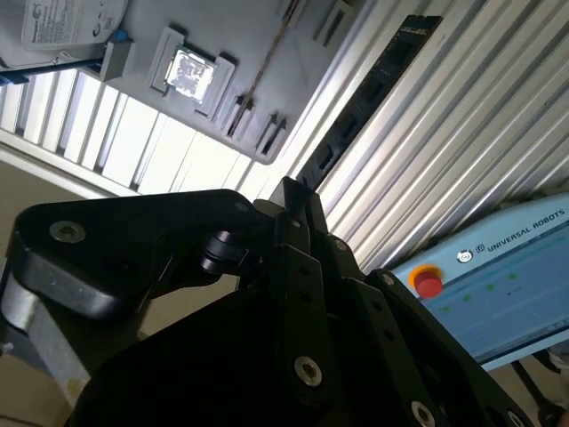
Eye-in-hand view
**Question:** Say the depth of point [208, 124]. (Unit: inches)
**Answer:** approx. 13.0 inches

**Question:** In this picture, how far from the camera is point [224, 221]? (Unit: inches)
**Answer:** approx. 4.0 inches

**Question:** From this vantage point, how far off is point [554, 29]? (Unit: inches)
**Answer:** approx. 11.9 inches

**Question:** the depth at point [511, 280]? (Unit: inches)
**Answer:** approx. 15.7 inches

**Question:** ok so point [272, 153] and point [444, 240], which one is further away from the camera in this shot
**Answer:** point [444, 240]

